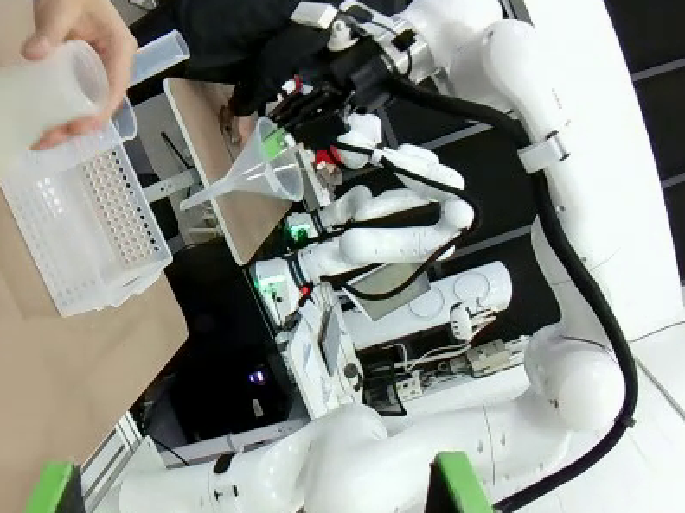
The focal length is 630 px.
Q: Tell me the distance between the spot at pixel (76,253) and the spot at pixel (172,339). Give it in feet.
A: 0.8 feet
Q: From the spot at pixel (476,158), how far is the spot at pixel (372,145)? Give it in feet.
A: 10.4 feet
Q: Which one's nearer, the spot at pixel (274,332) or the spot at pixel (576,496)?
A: the spot at pixel (274,332)
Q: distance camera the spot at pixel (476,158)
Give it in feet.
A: 16.2 feet
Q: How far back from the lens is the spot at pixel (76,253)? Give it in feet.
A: 2.4 feet
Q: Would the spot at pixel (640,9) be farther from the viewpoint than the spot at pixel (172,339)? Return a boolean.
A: true
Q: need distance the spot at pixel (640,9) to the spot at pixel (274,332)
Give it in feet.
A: 13.0 feet
